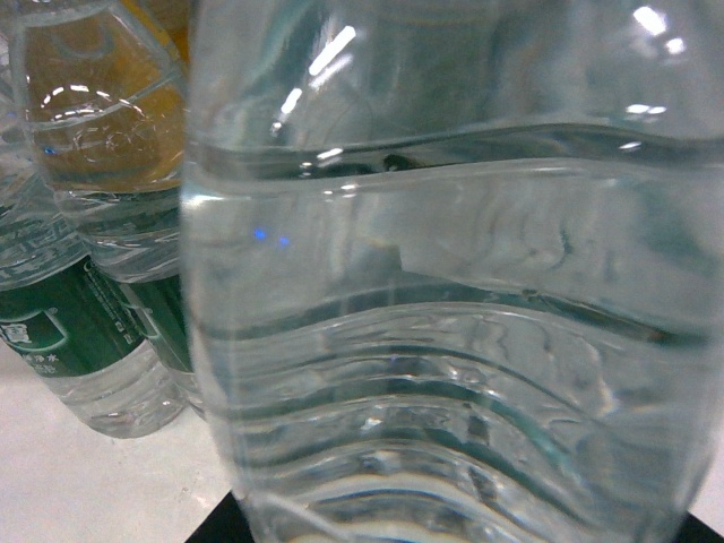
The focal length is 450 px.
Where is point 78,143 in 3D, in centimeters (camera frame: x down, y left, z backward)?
(-4.2, 8.8, -13.5)

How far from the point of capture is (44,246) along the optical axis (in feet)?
0.55

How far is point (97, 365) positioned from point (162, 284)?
74 millimetres

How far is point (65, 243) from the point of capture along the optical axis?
17.0cm

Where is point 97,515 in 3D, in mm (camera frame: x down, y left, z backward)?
(116, 136, -224)

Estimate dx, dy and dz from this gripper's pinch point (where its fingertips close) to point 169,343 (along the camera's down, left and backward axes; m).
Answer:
(0.003, 0.094, -0.088)

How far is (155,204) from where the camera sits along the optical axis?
14.8 cm

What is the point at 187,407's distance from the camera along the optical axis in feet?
0.86

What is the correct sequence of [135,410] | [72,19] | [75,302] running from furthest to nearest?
[135,410] > [75,302] > [72,19]

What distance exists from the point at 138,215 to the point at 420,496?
0.402ft

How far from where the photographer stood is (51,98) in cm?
13.3

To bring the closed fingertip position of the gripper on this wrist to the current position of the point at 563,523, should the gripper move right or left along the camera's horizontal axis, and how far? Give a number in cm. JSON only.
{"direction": "right", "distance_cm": 2.1}

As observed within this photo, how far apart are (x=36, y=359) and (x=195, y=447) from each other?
90mm

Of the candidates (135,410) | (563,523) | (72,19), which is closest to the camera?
(563,523)

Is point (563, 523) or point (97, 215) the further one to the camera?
point (97, 215)

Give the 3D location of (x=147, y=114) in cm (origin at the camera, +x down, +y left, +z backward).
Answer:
(-5.3, 7.0, -14.2)

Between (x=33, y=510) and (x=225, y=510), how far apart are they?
243 millimetres

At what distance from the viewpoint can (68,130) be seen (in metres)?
0.14

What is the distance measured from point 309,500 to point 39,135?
0.14 m

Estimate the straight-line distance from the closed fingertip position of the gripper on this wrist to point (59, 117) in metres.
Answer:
0.13

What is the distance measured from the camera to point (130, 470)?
0.787ft

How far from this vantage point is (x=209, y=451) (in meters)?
0.24

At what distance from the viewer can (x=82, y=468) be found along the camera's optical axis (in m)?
0.24

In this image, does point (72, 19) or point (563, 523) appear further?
point (72, 19)

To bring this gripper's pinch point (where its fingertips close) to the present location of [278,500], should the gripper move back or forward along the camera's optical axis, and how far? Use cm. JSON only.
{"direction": "back", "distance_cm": 3.7}

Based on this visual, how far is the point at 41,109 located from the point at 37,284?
0.240 ft

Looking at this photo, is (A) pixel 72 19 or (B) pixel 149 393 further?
(B) pixel 149 393
